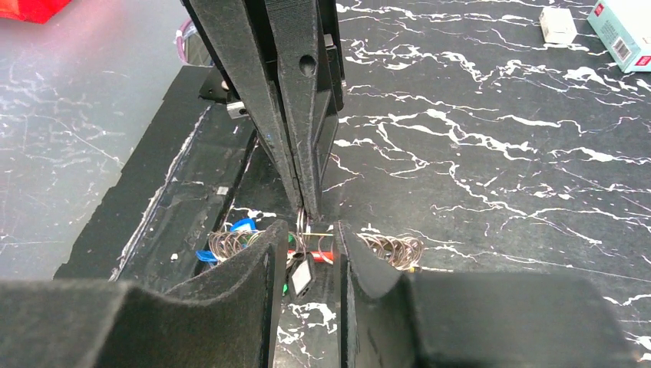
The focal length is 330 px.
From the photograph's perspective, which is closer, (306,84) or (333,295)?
(306,84)

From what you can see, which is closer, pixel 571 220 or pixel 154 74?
pixel 571 220

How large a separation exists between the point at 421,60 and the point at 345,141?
16.3 centimetres

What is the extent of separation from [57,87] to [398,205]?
1.461 feet

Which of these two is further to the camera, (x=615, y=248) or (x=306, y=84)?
(x=615, y=248)

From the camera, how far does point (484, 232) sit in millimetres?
290

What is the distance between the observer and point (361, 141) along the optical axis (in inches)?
13.78

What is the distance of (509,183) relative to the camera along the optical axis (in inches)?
12.43

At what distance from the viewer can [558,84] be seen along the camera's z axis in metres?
0.384

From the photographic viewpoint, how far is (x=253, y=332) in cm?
8.8

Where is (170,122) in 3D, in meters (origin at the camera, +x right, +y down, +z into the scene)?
(-0.176, -0.074, 0.374)

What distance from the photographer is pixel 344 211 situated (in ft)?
1.005

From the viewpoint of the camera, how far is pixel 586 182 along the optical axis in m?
0.313

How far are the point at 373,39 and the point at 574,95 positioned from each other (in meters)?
0.248

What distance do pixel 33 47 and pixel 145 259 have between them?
1.332 ft

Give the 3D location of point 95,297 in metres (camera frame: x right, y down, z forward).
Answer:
(-0.023, 0.011, 0.033)

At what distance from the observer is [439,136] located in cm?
34.9
